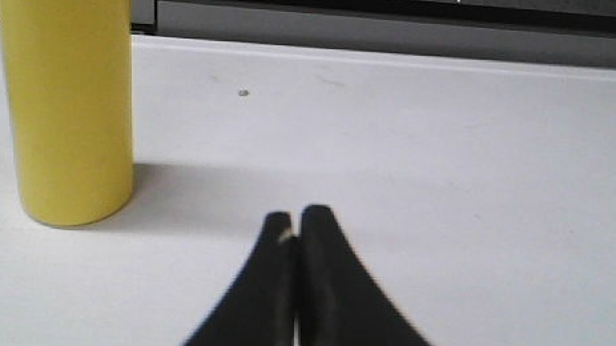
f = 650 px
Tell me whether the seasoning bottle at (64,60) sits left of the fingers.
Yes.
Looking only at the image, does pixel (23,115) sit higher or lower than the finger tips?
Higher.
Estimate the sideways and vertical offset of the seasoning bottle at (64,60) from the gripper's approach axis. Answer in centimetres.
Left: 11.5 cm, down: 3.0 cm.
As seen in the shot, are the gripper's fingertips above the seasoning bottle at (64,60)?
No.
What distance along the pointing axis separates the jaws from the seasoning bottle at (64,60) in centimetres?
Roughly 19.6 cm.
